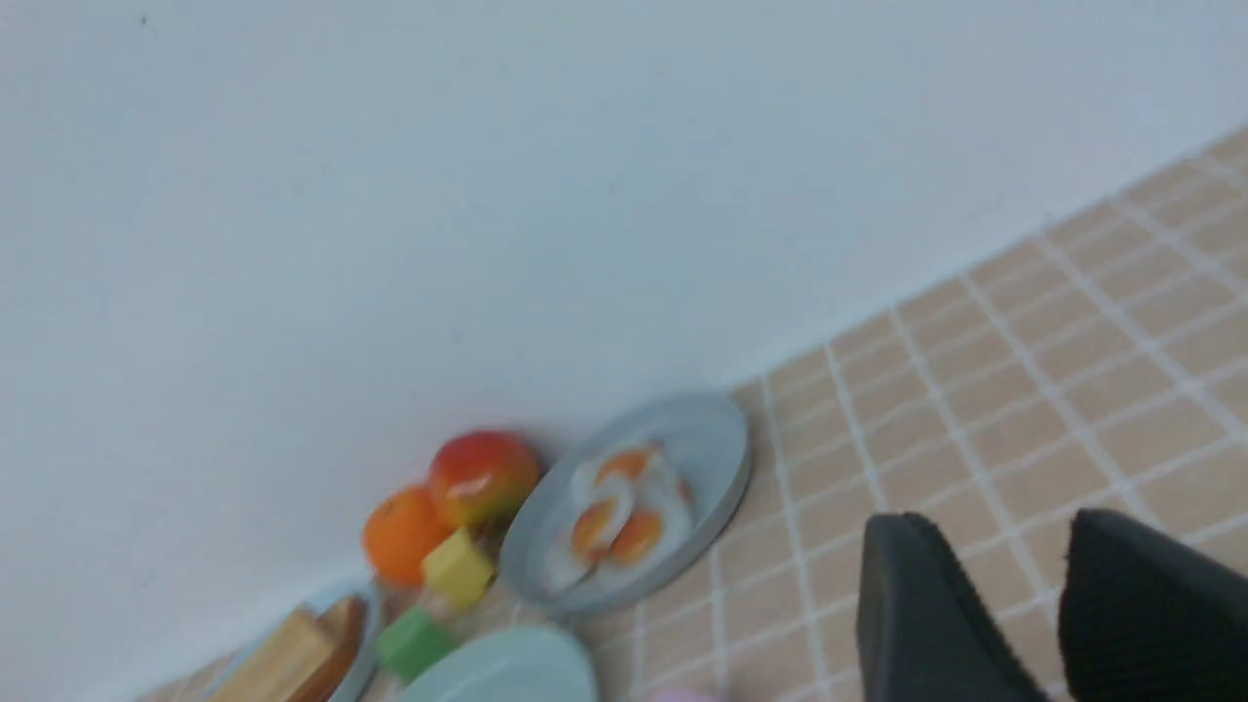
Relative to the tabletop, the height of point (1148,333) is 0.0 centimeters.
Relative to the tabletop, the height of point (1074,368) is 0.0 centimeters.
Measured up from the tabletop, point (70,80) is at 40.2 centimeters.
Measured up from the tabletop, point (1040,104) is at 7.3 centimeters.
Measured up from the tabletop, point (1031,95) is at 8.1 centimeters.
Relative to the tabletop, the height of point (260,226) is 27.0 centimeters.
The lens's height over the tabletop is 28.0 centimeters.
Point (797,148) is 12.7 centimeters above the tabletop.
